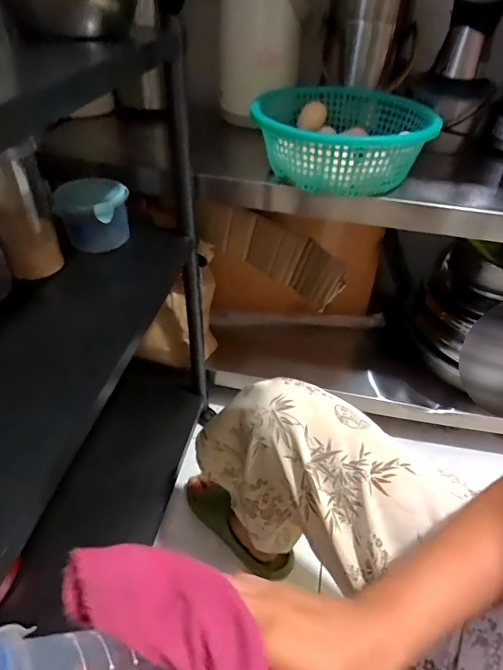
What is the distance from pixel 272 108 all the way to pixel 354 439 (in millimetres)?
592

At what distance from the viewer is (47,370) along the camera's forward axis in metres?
0.68

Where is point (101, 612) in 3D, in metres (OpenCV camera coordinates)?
(-0.093, 0.173, 0.274)

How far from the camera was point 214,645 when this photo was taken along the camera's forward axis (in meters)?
0.25

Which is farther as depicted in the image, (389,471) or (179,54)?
(179,54)

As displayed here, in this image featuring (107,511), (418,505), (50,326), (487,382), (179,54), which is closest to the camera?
(418,505)

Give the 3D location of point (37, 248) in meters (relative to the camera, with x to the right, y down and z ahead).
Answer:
(-0.298, -0.121, 0.611)

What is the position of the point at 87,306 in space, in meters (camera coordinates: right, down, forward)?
(-0.282, -0.049, 0.750)

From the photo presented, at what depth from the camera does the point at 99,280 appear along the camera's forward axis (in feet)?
2.44

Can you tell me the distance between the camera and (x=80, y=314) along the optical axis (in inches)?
28.70

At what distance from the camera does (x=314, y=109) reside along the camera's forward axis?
0.74 m

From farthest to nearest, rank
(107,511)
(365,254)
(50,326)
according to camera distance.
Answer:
1. (365,254)
2. (107,511)
3. (50,326)

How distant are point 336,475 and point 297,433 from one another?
2.45 inches

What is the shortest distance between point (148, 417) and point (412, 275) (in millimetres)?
666

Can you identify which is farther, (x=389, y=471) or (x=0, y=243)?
(x=0, y=243)

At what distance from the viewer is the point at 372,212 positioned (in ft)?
2.22

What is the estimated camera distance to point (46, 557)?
27.11 inches

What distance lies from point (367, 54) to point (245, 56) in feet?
0.79

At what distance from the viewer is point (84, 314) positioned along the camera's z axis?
0.74 m

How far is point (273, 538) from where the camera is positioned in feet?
2.13

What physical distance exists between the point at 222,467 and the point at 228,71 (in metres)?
0.74

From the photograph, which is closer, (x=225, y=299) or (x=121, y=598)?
(x=121, y=598)

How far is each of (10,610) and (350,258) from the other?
0.88 metres
